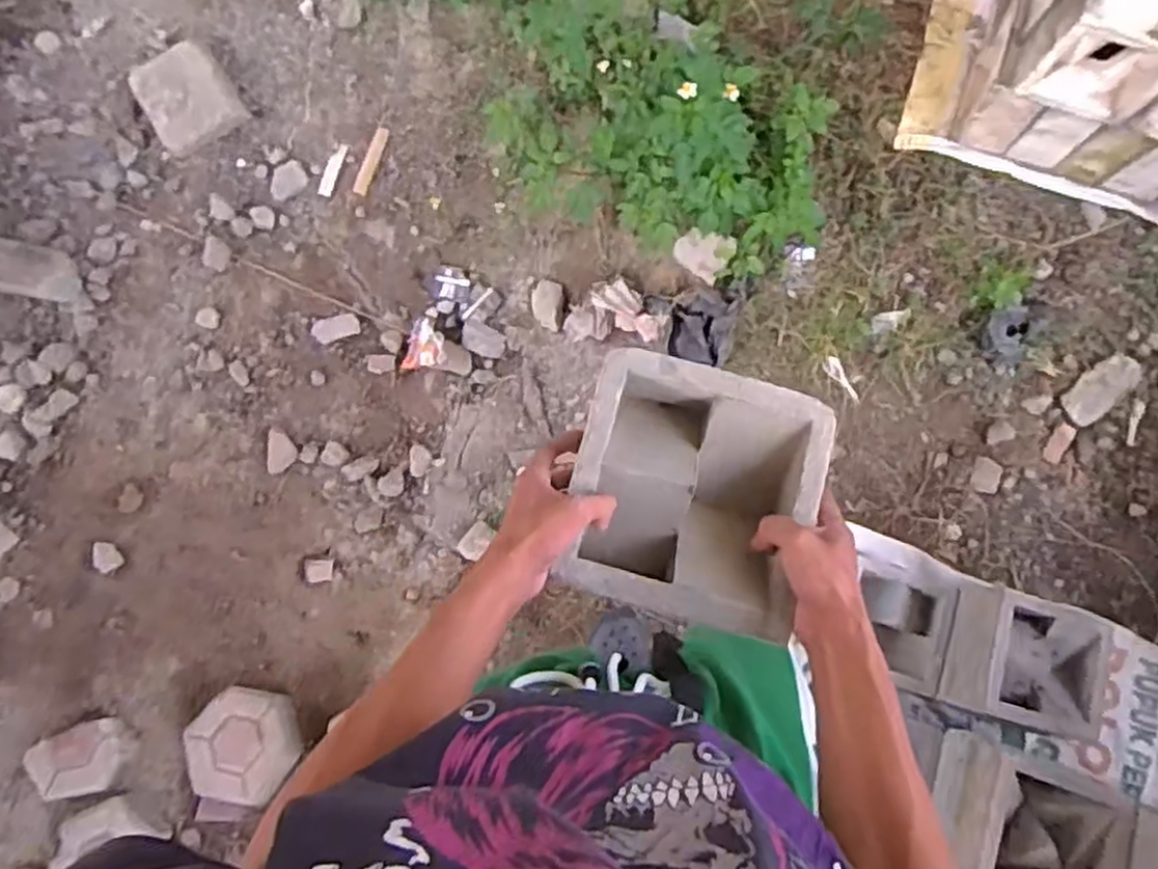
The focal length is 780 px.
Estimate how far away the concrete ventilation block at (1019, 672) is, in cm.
130.8
